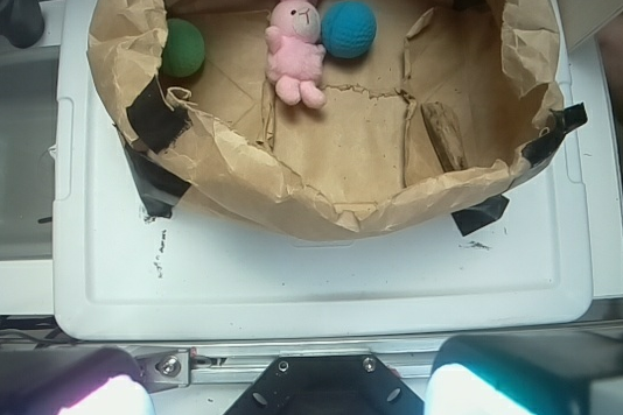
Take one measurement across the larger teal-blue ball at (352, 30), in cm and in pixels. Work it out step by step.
True size: about 4.0 cm
Edge pixels: (321, 30), (376, 30)
Size in pixels = 376 - 321 = 55 px
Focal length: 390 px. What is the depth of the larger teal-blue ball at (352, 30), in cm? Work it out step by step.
Distance = focal length * true size / size in pixels = 390 * 4.0 / 55 = 28.4 cm
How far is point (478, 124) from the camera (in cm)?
29.2
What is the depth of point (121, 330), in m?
0.290
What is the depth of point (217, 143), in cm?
17.5
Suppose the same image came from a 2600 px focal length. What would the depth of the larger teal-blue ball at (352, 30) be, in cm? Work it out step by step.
Distance = focal length * true size / size in pixels = 2600 * 4.0 / 55 = 189.1 cm
